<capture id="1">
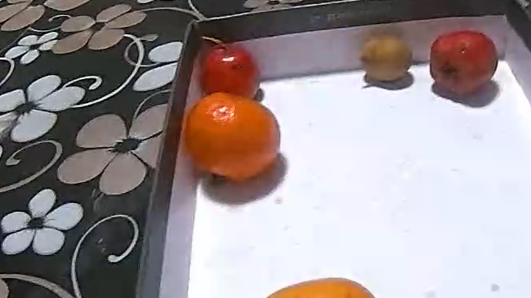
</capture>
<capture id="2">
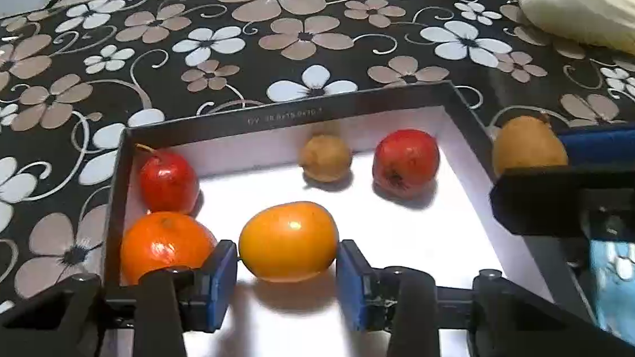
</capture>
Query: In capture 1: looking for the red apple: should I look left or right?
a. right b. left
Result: a.
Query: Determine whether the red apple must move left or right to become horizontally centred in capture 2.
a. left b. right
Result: b.
